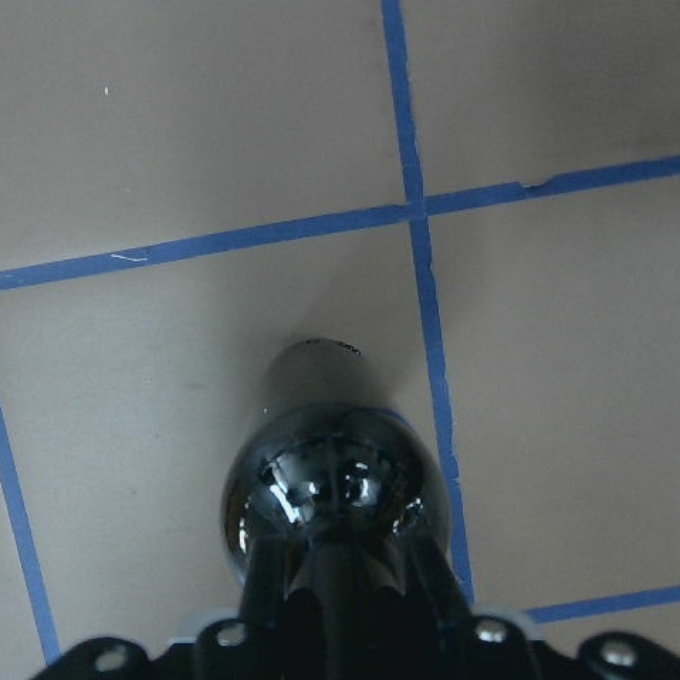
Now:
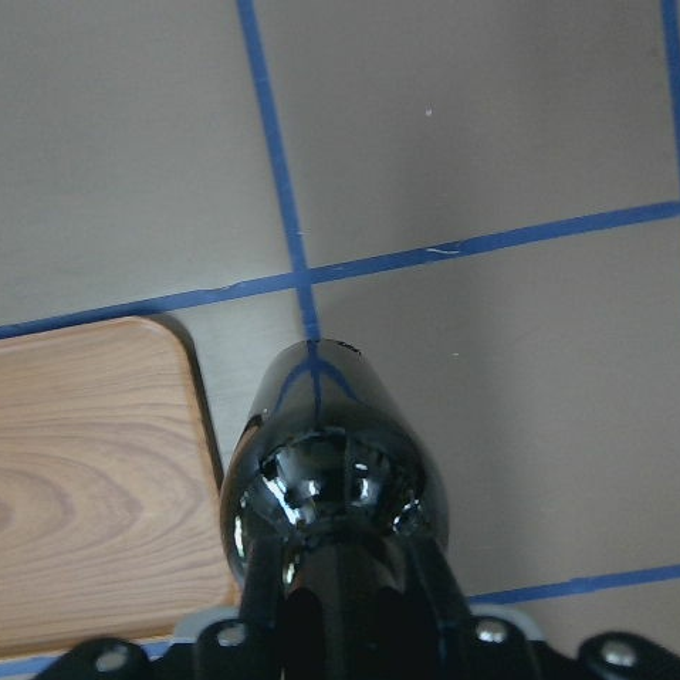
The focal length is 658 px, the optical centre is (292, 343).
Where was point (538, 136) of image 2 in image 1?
[235, 124]
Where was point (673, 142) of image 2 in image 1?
[393, 135]
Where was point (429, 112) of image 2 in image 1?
[109, 90]
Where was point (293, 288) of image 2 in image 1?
out of view
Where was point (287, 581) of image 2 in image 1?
moved
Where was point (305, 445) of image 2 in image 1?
moved
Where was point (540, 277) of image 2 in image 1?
[245, 291]
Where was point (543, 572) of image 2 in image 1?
hidden
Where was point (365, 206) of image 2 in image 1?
[34, 202]
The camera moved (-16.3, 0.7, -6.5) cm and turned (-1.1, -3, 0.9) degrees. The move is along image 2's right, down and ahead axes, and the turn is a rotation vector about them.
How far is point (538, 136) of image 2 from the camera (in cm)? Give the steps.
In image 1: (235, 124)
Lens distortion: small
With the camera's turn undone = (235, 124) rotated by (1.1, 3, -0.9) degrees = (266, 111)
Parallax in x = 266 - 538 = -272 px
Pixels from centre = 266 - 292 = -26 px
Depth = (focal length * move right - pixels from centre * move ahead) / parallax = (658 * (-16.3) - (-26) * (-6.5)) / (-272) = (-10725.4 - 169) / (-272) = -10894.4 / (-272) = 40.1 cm
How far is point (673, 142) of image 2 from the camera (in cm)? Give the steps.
In image 1: (393, 135)
Lens distortion: small
With the camera's turn undone = (393, 135) rotated by (1.1, 3, -0.9) degrees = (426, 117)
Parallax in x = 426 - 673 = -247 px
Pixels from centre = 426 - 292 = 134 px
Depth = (focal length * move right - pixels from centre * move ahead) / parallax = (658 * (-16.3) - 134 * (-6.5)) / (-247) = (-10725.4 - (-871)) / (-247) = -9854.4 / (-247) = 39.9 cm
